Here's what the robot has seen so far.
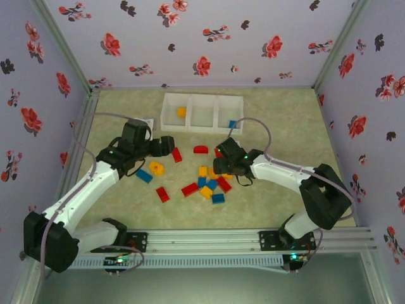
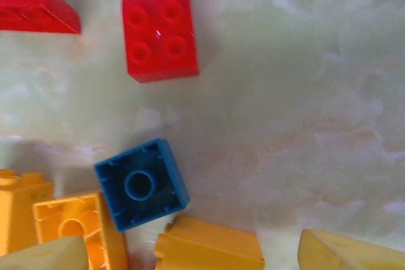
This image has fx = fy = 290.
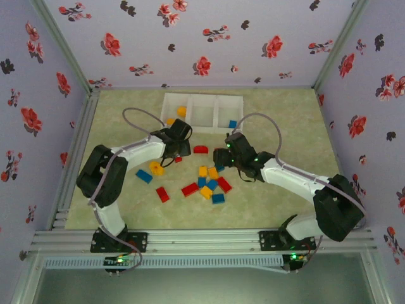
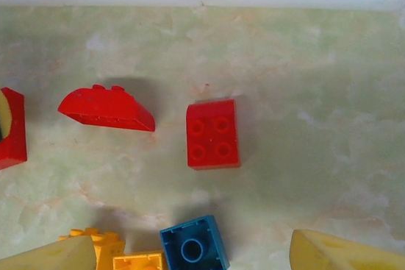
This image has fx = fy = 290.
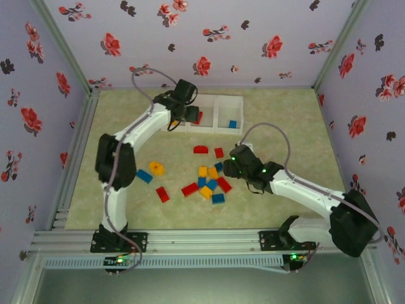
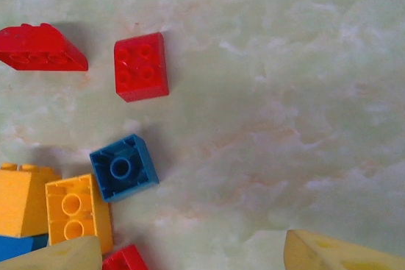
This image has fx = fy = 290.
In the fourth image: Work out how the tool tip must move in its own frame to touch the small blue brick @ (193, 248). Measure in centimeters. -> For the tool tip to get to the small blue brick @ (193, 248), move it 0.2 cm right, 6.2 cm down and 5.8 cm forward.
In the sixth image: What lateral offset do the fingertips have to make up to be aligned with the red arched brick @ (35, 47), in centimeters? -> In the left-right direction, the red arched brick @ (35, 47) is displaced from the claw by 10.5 cm left.
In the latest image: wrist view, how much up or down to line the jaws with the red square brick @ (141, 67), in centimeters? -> Measured in the wrist cam image, the red square brick @ (141, 67)'s vertical distance from the end effector's aim line is 3.3 cm up.
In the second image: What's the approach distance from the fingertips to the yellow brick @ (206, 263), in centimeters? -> In the gripper's forward direction, the gap from the tips to the yellow brick @ (206, 263) measures 0.9 cm.
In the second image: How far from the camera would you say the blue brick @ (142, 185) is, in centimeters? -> Measured from the camera, the blue brick @ (142, 185) is 13.1 cm away.
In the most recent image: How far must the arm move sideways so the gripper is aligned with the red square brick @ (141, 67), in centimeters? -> The arm's lateral step to align the jaws with the red square brick @ (141, 67) is 3.1 cm left.
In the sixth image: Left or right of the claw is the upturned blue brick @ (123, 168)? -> The upturned blue brick @ (123, 168) is positioned to the gripper's left.
